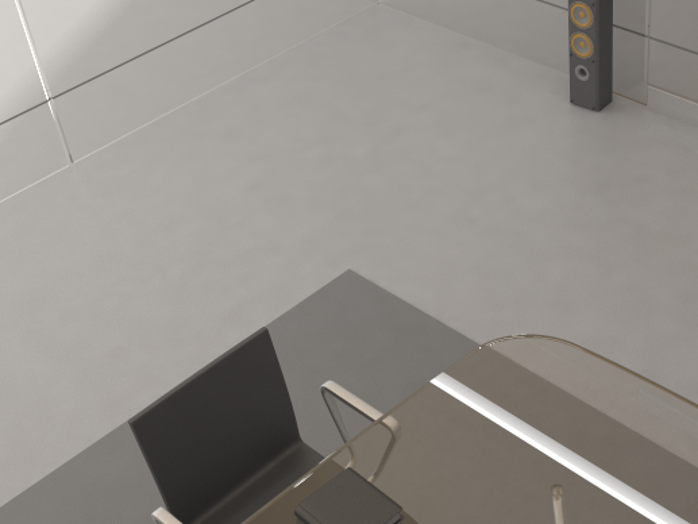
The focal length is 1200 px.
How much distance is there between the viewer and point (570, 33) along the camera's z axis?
4978 mm

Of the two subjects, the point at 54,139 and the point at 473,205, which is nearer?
the point at 473,205

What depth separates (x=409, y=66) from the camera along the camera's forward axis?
222 inches

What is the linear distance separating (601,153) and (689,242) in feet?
2.23

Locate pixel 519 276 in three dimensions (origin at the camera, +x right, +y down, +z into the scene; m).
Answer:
(0.62, 0.05, 4.33)

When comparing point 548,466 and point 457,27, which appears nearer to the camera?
point 548,466

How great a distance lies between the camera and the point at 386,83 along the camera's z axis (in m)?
5.54

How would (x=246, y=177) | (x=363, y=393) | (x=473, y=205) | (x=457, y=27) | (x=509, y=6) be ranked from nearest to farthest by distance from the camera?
(x=363, y=393) < (x=473, y=205) < (x=246, y=177) < (x=509, y=6) < (x=457, y=27)

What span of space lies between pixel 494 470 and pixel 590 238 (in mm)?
1934

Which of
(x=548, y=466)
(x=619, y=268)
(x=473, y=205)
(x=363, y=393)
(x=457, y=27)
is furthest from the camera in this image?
(x=457, y=27)

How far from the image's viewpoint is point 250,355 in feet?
9.98

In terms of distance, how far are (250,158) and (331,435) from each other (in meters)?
1.71

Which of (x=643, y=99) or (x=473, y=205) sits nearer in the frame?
(x=473, y=205)

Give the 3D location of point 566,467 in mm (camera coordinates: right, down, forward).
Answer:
(488, 462, 2669)

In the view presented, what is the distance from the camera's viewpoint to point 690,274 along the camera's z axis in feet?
13.8

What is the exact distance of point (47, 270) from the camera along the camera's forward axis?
4.73 meters

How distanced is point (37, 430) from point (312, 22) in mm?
2712

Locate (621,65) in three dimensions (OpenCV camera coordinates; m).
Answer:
(1.18, -0.85, 5.11)

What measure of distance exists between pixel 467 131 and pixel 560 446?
2.60 meters

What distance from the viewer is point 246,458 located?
3.13 meters

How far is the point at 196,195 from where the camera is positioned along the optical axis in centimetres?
502

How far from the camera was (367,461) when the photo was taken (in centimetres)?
277

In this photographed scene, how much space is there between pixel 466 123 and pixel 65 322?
1889 millimetres
